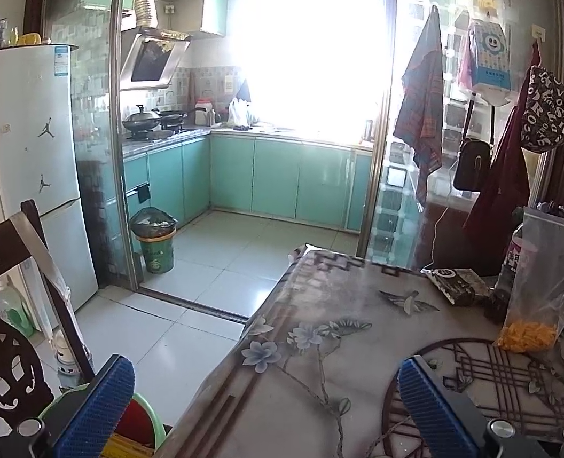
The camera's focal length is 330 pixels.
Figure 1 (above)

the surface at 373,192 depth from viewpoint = 1217 millimeters.
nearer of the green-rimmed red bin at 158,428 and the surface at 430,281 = The green-rimmed red bin at 158,428.
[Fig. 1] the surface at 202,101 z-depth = 3142 millimeters.
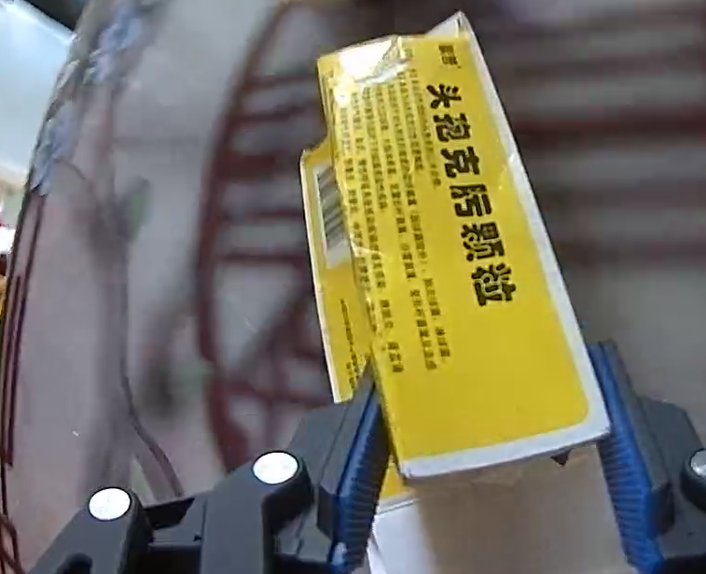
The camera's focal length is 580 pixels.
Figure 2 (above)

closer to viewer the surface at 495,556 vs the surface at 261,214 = The surface at 495,556.
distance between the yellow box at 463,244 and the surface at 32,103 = 1827 millimeters.
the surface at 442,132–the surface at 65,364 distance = 264 millimeters.
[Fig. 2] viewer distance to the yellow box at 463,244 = 113 millimeters.
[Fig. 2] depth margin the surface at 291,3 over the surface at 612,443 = 155 millimeters.
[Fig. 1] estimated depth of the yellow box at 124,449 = 410 millimeters.
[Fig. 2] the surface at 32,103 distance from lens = 1520 millimeters.
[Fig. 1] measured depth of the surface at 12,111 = 991 millimeters.
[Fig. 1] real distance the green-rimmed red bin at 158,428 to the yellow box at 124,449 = 108 millimeters.
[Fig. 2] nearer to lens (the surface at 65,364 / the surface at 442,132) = The surface at 442,132.
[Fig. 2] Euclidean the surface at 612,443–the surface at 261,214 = 164 millimeters.
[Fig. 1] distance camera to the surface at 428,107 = 967 millimeters.
